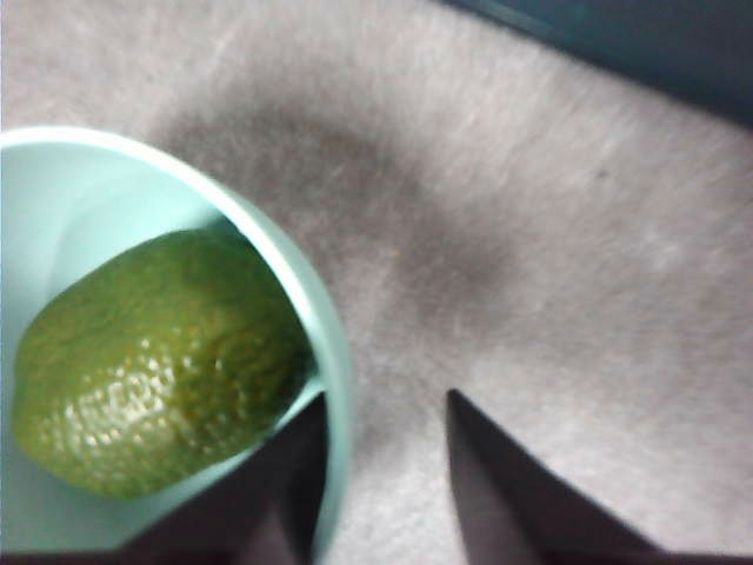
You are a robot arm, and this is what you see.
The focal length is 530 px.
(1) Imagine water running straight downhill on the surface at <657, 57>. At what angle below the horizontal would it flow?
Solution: Around 6 deg
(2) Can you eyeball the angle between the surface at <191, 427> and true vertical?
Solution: Around 60 deg
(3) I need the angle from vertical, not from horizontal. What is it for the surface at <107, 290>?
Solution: Around 53 deg
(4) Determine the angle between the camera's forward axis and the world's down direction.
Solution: Around 15 deg
